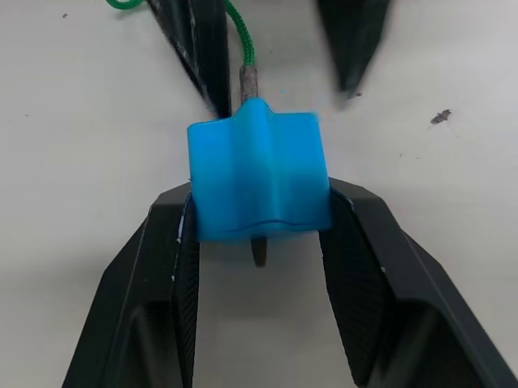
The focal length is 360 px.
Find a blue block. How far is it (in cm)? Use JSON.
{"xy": [259, 171], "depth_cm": 7.7}
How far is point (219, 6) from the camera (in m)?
0.086
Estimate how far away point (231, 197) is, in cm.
8.0
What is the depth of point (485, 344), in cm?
5.5
